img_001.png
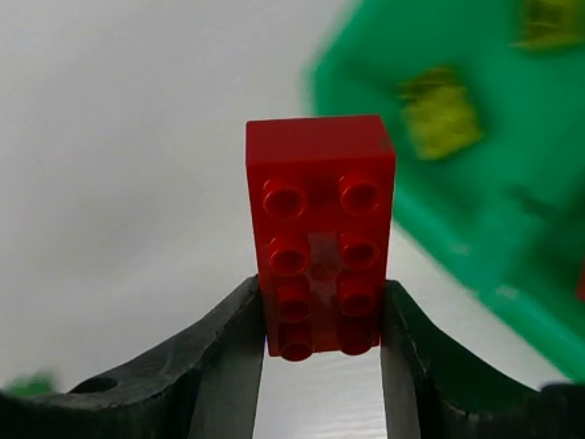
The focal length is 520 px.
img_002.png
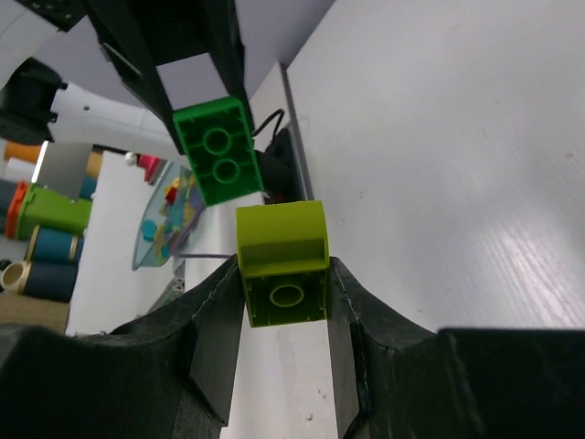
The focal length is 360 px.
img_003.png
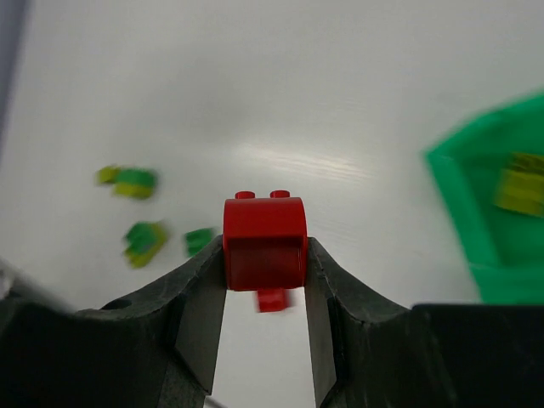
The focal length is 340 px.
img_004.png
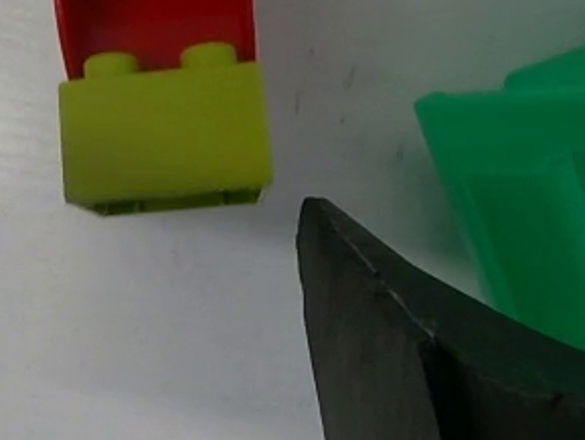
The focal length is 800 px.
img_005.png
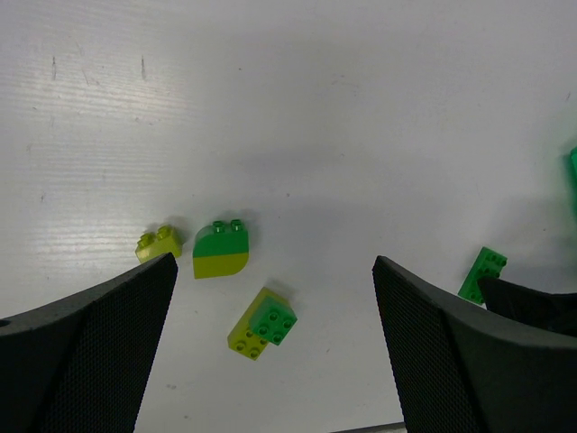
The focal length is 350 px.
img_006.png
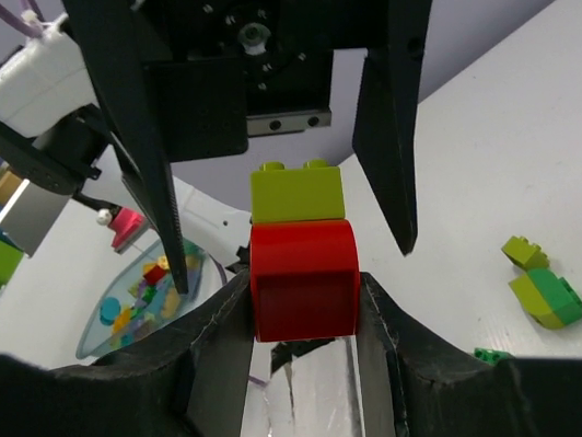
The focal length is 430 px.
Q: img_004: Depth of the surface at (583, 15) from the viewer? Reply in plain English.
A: The depth is 0.190 meters.
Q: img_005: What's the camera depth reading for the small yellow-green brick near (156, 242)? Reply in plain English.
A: Approximately 0.287 meters.
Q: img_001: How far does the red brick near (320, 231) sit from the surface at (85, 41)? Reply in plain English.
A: Around 0.452 meters.
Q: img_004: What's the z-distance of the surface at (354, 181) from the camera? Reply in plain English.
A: It's about 0.199 meters away.
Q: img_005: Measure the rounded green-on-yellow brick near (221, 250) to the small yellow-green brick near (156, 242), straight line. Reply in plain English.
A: Estimated: 0.053 meters.
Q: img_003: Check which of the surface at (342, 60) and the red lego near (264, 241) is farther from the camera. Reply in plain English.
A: It's the surface at (342, 60).
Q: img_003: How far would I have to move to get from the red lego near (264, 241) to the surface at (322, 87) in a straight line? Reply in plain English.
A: The distance is about 0.291 meters.
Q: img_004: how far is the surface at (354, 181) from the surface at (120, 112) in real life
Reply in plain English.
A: Best guess: 0.087 meters.
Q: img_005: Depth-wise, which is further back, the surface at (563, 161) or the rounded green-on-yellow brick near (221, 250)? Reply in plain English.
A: the surface at (563, 161)
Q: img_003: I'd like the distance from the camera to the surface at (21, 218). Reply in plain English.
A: About 0.643 meters.
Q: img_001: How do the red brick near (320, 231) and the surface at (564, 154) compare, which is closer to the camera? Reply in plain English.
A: Pretty sure it's the red brick near (320, 231).
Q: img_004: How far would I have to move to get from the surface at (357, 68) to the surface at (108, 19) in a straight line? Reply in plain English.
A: I'd say 0.075 meters.
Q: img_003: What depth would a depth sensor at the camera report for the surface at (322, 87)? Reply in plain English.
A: The surface at (322, 87) sits about 0.373 meters away.
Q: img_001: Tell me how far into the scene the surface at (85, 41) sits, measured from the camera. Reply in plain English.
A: Close to 0.491 meters.
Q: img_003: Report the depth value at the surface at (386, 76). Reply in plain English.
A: The surface at (386, 76) sits about 0.341 meters away.
